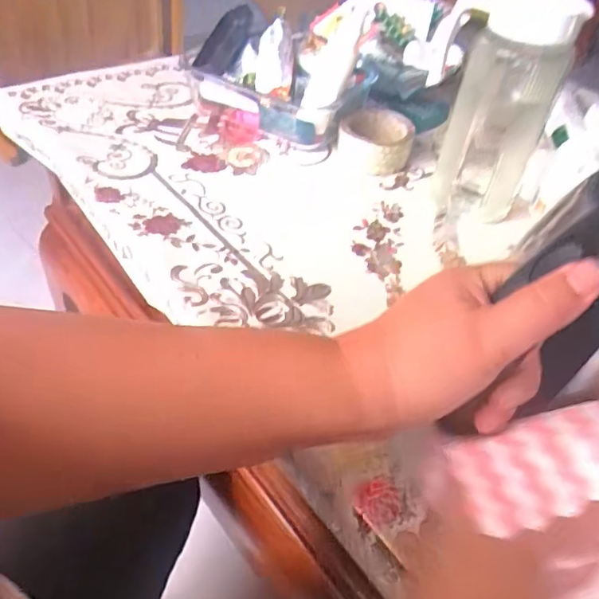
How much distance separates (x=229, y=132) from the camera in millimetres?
678

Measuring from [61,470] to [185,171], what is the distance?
16.10 inches

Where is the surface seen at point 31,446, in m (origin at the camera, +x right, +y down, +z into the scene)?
(-0.117, 0.064, 0.235)

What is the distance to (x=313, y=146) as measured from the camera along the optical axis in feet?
2.066

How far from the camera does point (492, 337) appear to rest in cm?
23.2

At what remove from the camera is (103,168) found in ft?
1.894

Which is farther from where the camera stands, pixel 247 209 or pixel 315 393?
pixel 247 209

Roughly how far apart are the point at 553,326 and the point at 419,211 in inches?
14.00

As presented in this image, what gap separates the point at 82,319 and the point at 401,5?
0.705 metres

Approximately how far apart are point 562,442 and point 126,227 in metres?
0.403

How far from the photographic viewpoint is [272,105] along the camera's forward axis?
0.632 m

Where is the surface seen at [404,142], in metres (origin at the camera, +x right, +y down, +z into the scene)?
(0.117, -0.176, 0.605)

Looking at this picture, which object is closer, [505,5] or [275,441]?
[275,441]

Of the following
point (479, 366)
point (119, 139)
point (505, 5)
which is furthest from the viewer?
point (119, 139)

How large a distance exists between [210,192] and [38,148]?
0.821 feet

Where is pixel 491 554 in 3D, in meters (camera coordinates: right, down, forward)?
(0.085, 0.113, 0.239)

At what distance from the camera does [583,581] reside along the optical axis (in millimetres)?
301

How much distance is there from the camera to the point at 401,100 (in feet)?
2.375

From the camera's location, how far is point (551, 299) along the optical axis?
8.93 inches

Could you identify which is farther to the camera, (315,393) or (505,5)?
(505,5)

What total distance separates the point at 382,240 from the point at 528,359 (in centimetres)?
28.0

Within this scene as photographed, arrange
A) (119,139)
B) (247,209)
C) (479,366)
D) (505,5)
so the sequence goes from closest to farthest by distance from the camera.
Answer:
(479,366) < (505,5) < (247,209) < (119,139)

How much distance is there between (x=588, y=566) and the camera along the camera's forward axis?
310 millimetres
